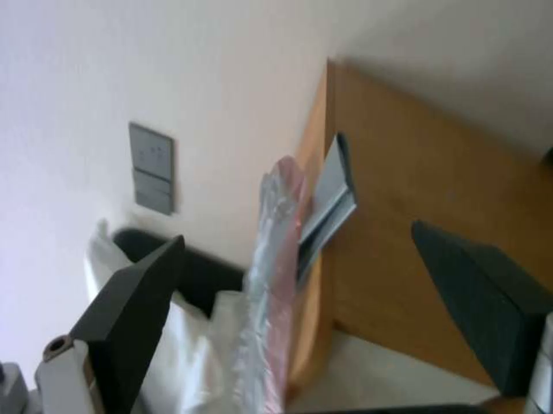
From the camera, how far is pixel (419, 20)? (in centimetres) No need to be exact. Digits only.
38
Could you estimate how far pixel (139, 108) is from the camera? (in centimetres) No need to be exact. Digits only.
52
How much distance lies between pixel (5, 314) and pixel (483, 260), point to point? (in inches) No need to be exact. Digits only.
65
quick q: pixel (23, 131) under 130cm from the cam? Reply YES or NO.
YES.
